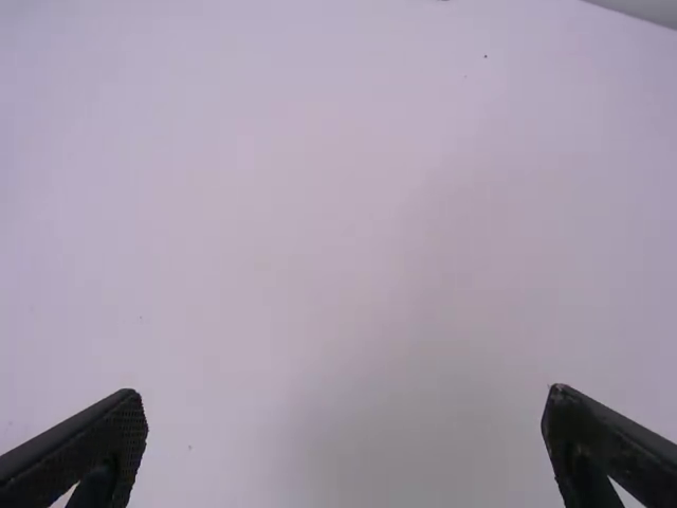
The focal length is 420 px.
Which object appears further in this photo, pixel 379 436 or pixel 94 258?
pixel 94 258

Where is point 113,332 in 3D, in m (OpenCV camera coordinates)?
(-0.111, 0.036, 0.203)

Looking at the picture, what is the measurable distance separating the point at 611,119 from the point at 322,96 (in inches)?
5.96

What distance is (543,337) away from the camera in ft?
0.603

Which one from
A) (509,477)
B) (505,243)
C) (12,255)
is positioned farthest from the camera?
(12,255)

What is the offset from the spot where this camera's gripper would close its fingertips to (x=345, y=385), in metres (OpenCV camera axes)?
(0.002, 0.022, 0.091)

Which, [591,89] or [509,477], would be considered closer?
[509,477]

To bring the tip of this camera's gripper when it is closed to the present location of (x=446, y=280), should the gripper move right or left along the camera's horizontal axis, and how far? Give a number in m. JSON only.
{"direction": "right", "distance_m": 0.050}

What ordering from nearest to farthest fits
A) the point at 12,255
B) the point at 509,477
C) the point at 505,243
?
1. the point at 509,477
2. the point at 505,243
3. the point at 12,255

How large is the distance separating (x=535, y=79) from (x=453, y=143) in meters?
0.059

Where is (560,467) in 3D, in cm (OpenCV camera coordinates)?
(4.7, 4.5, 8.8)

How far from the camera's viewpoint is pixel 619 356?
7.04 inches

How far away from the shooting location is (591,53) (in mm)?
222

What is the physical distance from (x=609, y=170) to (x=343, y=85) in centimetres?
14.4

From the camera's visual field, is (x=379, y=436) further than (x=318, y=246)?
No

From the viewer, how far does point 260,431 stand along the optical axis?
0.184m

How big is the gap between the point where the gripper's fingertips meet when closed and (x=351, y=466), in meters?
0.098

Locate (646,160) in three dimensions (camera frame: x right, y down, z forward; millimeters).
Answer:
(151, -49, 202)

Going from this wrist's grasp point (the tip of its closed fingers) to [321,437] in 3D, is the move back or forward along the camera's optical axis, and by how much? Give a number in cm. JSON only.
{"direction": "forward", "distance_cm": 8.6}

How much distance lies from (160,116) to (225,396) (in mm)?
159

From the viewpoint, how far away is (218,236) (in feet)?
0.695

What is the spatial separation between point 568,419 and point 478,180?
144mm

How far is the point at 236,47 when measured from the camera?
24.5 centimetres

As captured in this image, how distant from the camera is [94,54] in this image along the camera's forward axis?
0.253 metres

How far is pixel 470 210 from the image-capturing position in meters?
0.203

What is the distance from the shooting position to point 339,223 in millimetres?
208

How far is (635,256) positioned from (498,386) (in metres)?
0.088
